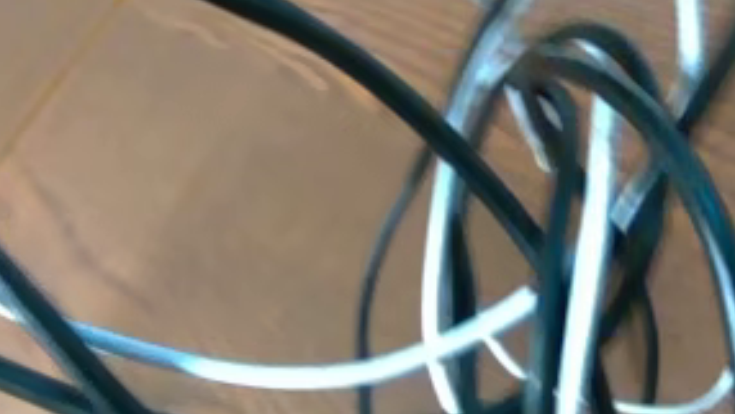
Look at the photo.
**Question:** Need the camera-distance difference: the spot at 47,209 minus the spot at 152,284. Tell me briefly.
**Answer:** 18.3 cm behind.

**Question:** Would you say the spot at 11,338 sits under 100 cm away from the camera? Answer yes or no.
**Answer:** yes

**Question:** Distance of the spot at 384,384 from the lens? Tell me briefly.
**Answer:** Approximately 39.4 cm.

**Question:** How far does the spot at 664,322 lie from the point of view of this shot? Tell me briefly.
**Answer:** Estimated at 31.0 cm.

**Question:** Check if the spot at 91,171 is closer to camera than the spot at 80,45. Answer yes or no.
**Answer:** yes

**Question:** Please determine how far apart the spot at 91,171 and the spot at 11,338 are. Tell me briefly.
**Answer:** Approximately 15.2 cm.

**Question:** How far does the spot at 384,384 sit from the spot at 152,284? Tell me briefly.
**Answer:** They're about 24.7 cm apart.

